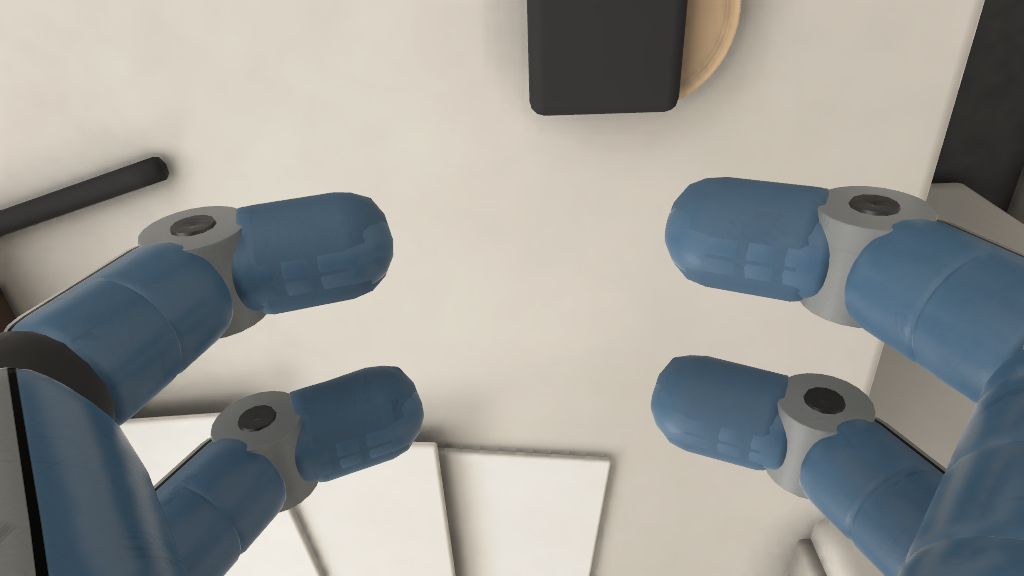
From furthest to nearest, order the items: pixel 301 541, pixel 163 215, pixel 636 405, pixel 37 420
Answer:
pixel 301 541, pixel 636 405, pixel 163 215, pixel 37 420

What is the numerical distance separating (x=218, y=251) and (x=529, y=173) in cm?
34.2

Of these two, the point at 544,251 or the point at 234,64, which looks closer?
the point at 234,64

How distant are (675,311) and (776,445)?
374mm

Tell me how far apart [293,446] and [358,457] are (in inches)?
0.47

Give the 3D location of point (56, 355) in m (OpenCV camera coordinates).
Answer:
(-0.053, 0.008, 0.076)

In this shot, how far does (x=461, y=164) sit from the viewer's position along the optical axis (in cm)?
42.7

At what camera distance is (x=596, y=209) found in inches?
17.38

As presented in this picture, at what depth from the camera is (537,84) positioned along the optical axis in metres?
0.344

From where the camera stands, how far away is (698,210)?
10.3 cm

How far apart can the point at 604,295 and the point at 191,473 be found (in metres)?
0.387

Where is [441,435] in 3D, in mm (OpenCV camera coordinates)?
(-59, 122, 549)

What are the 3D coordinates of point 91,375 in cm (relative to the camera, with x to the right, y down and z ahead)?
(-5.0, 1.0, 7.9)

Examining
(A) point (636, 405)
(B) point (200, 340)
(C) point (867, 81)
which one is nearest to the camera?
(B) point (200, 340)

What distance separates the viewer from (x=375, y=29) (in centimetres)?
38.6

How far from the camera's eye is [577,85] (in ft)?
1.126

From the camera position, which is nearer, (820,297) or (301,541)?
(820,297)

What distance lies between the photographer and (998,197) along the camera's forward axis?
4.023ft

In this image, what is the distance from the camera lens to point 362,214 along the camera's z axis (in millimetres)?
107

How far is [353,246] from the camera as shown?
0.343ft

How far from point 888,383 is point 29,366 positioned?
82.2 cm

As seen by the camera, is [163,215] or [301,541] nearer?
[163,215]

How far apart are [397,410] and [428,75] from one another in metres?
0.315
